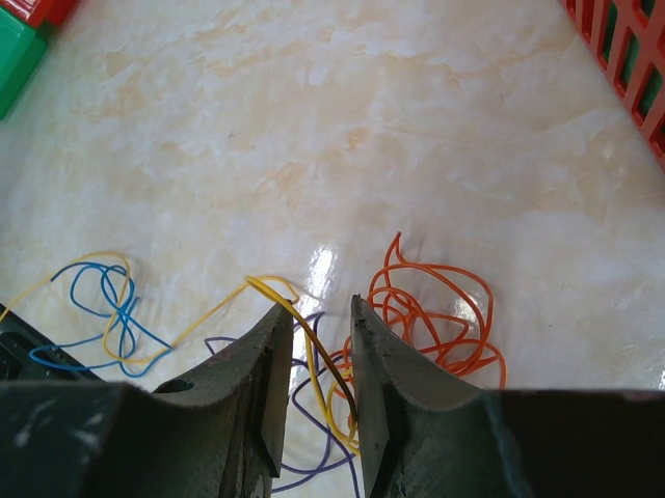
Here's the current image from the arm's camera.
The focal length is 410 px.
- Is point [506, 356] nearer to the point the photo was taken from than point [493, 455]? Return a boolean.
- False
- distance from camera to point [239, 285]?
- 0.254 m
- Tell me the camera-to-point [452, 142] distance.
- 0.210 m
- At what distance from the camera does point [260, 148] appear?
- 0.267 m
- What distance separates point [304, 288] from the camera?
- 0.233 m
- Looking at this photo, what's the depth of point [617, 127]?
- 0.177 m
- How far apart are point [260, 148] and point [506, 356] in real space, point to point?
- 0.190 m
